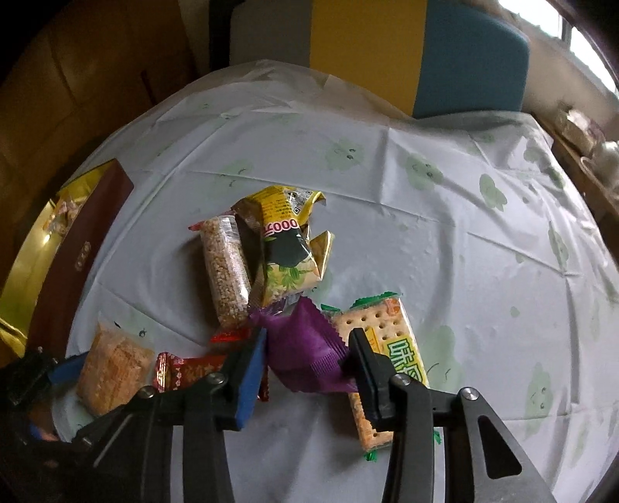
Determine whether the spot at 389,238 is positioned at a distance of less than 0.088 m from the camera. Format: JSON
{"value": false}
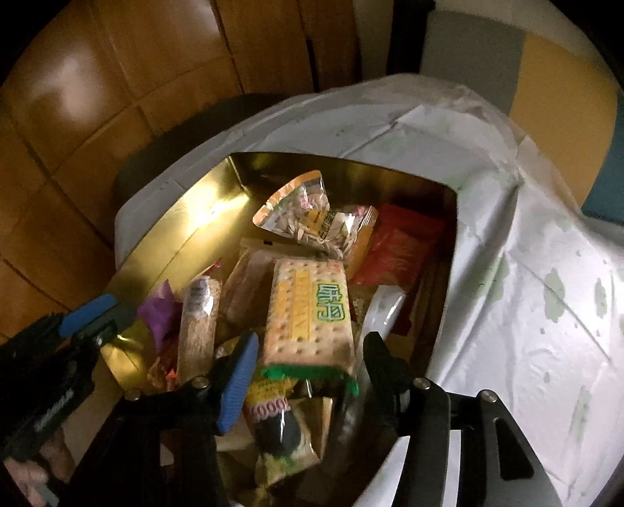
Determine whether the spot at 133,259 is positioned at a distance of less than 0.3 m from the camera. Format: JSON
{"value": true}
